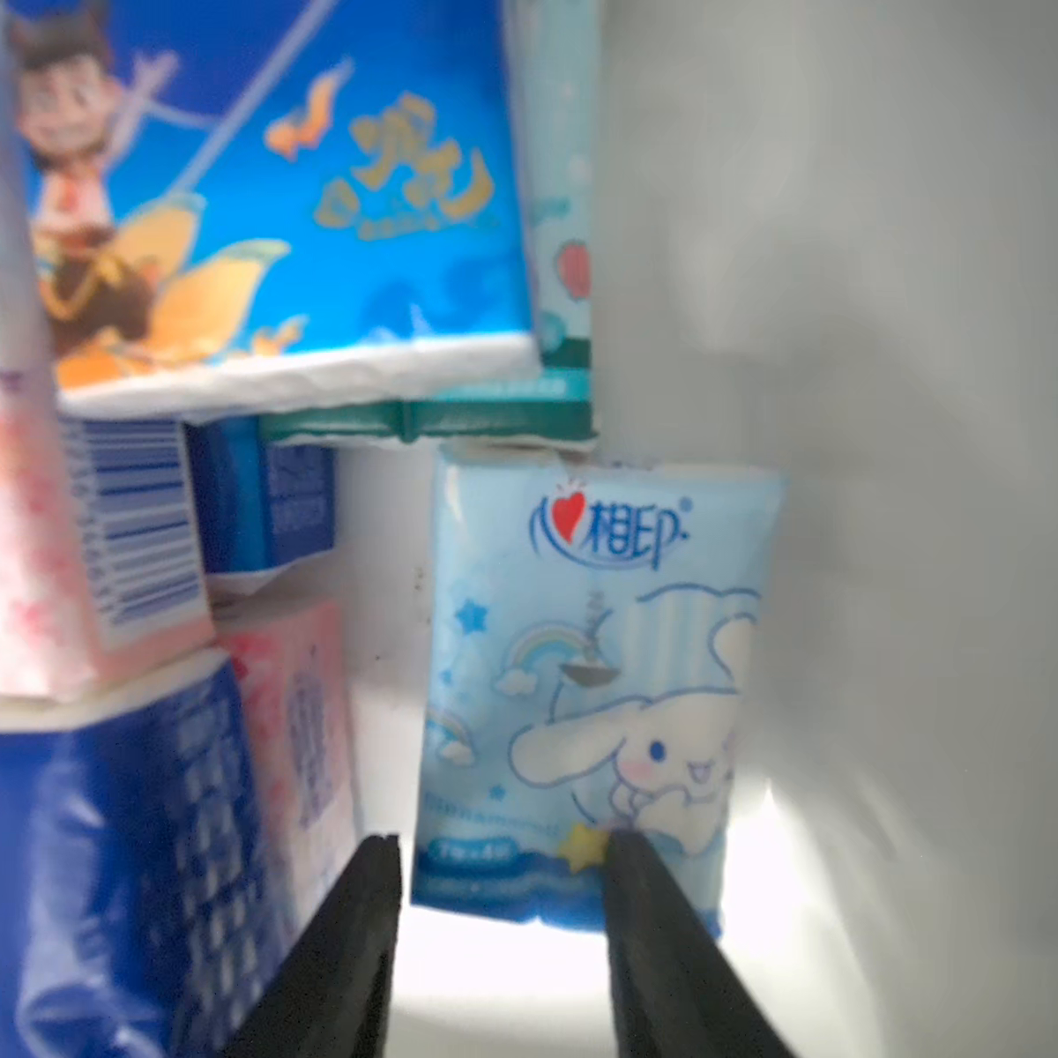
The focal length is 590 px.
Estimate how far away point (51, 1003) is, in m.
0.07
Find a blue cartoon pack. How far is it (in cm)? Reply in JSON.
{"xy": [600, 570], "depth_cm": 8.4}
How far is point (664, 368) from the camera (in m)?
0.11
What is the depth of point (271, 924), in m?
0.10
